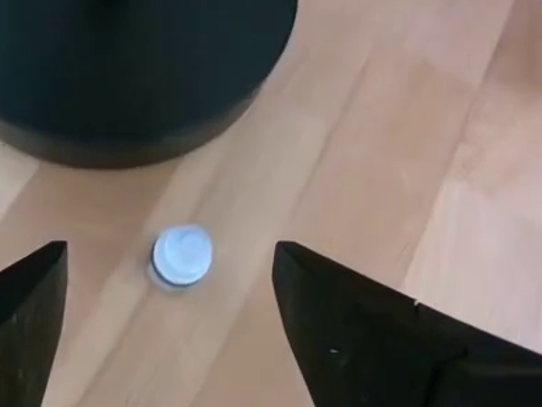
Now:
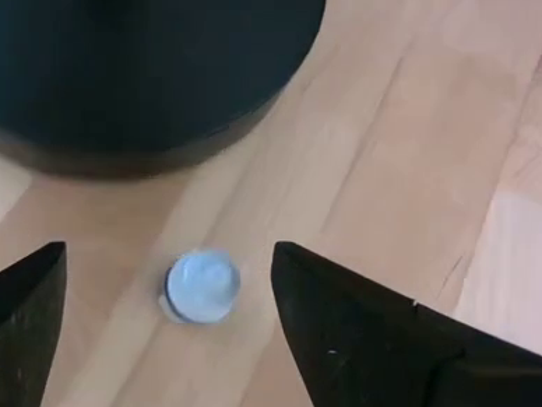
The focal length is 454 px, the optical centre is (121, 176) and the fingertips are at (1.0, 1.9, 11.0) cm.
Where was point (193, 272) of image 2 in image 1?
[174, 240]
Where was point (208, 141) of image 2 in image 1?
[193, 135]
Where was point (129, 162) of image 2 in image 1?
[122, 153]
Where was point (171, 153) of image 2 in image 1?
[158, 144]
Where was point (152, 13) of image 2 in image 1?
[145, 19]
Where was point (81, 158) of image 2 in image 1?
[80, 149]
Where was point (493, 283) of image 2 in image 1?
[437, 261]
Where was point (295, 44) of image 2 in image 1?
[271, 43]
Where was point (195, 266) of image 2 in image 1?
[175, 236]
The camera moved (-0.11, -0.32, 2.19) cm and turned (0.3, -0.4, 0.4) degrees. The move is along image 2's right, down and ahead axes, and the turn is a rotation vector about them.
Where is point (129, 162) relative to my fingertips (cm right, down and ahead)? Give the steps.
Same point in image 1: (122, 153)
Lens distortion: small
Corrected for the turn = (122, 153) rotated by (-0.3, 0.4, -0.4) degrees = (125, 155)
Disparity in y = 155 - 162 = -7 px, too small to triangulate
Depth ≈ 14.4 cm
Right of the camera = (x - centre x) × depth / focal length = (129 - 121) × 14.4 / 454 = 0.3 cm
Down from the camera = (y - centre y) × depth / focal length = (162 - 176) × 14.4 / 454 = -0.4 cm
Offset = (right, down, depth) - fingertips = (0.3, -0.4, 14.4) - (1.0, 1.9, 11.0) = (-0.7, -2.3, 3.4) cm
Would the fingertips close on that exact spot? no
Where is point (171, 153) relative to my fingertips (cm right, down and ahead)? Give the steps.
Same point in image 1: (158, 144)
Lens distortion: small
Corrected for the turn = (158, 144) rotated by (-0.3, 0.4, -0.4) degrees = (161, 146)
Disparity in x = 161 - 171 = -10 px
Pixels from centre = 161 - 121 = 40 px
Depth = (focal length × move right - pixels from centre × move ahead) / disparity = (454 × (-0.11) - 40 × 2.19) / (-10) = (-49.94 - 87.6) / (-10) = -137.54 / (-10) = 13.8 cm
Right of the camera = (x - centre x) × depth / focal length = (171 - 121) × 13.8 / 454 = 1.5 cm
Down from the camera = (y - centre y) × depth / focal length = (153 - 176) × 13.8 / 454 = -0.7 cm
Offset = (right, down, depth) - fingertips = (1.5, -0.7, 13.8) - (1.0, 1.9, 11.0) = (0.5, -2.6, 2.8) cm
Would the fingertips close on that exact spot? no
